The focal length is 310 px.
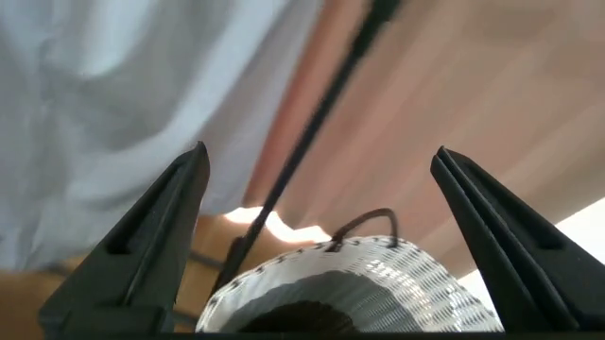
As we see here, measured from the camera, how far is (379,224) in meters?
0.969

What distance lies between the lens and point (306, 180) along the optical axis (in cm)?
93.0

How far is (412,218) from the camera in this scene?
3.028 ft

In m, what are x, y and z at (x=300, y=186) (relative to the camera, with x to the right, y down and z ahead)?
(-0.003, 0.045, 0.946)

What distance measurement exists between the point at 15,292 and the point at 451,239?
3.542ft

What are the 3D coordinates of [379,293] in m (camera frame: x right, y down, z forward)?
(0.170, 0.264, 0.664)

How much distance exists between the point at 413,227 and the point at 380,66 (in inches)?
20.10

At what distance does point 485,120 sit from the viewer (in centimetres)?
70.1

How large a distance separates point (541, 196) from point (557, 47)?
0.354 metres

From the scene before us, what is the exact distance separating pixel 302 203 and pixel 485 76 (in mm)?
595

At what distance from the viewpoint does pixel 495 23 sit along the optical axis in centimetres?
58.8

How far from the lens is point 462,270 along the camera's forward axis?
987 mm

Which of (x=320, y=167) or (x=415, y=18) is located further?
(x=320, y=167)

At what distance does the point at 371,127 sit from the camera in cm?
78.9

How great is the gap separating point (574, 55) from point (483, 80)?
0.153 metres

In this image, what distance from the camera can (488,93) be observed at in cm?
67.4

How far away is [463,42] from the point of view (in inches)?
24.34

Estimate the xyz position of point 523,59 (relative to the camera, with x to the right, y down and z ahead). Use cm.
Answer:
(45.3, -22.9, 61.8)

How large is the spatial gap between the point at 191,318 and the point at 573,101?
0.951 m

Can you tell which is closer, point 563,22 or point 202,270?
point 563,22
